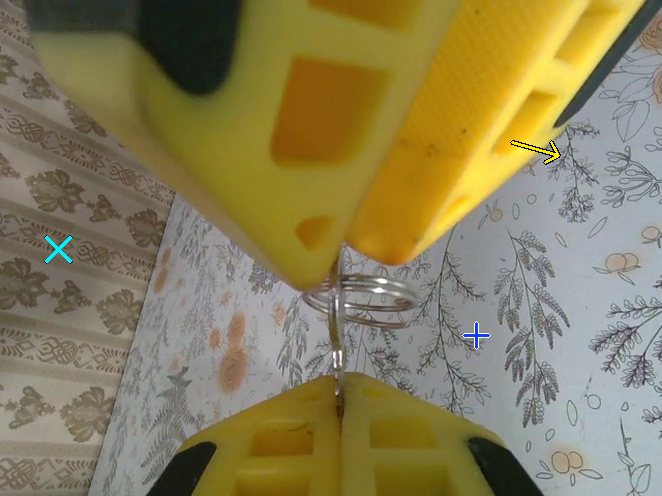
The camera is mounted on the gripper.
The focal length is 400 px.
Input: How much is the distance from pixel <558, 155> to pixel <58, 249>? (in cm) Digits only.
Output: 61
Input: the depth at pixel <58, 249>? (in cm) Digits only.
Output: 55
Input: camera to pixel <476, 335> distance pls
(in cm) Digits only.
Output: 24
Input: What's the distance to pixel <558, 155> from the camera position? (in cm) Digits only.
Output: 24
